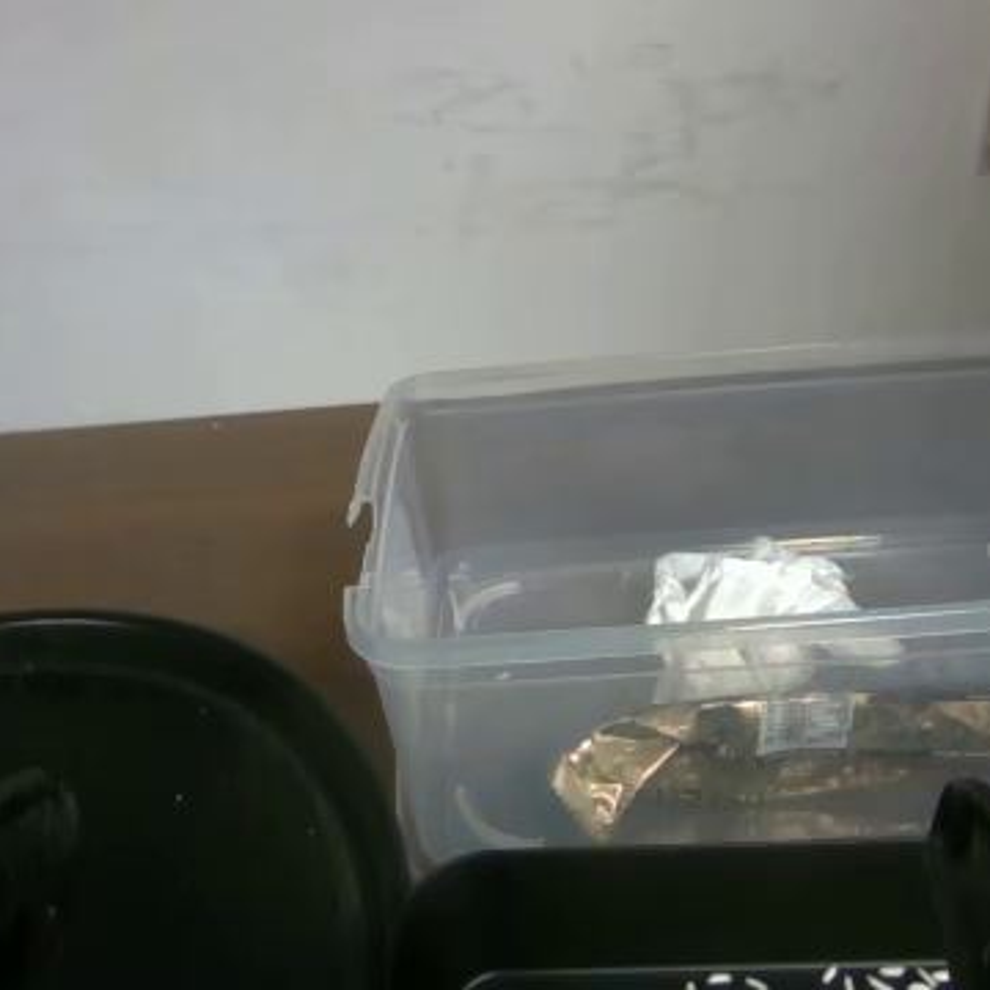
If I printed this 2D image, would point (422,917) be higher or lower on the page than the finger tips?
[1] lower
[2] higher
1
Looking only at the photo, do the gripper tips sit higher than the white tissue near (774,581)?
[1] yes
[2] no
2
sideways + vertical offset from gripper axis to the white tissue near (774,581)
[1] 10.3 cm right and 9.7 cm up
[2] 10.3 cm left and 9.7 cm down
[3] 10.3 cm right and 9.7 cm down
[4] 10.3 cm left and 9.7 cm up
3
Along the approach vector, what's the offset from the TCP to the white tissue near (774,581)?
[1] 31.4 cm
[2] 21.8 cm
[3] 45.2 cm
2
